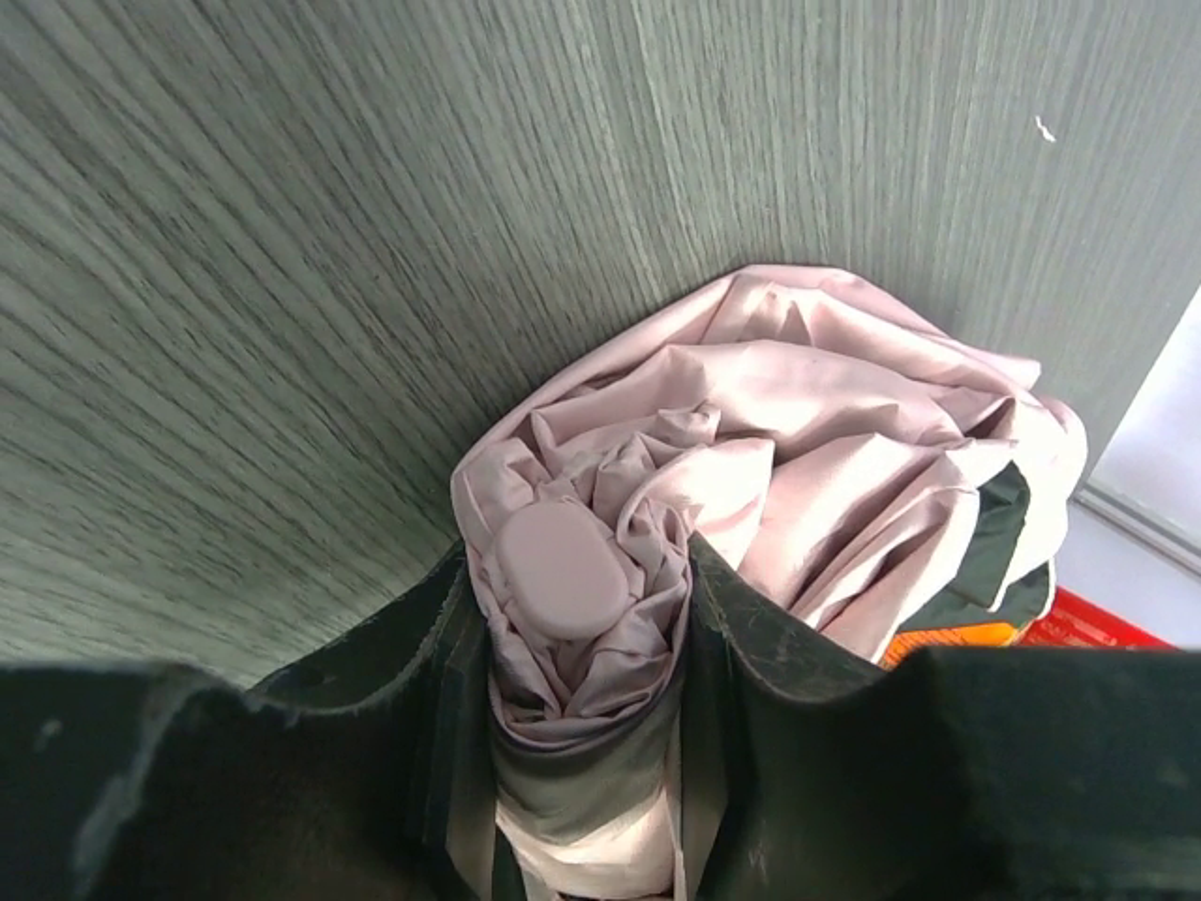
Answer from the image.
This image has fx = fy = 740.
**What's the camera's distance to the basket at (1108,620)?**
53.0cm

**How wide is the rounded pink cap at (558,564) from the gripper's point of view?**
1.7cm

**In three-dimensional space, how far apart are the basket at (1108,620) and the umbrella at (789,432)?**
50.9cm

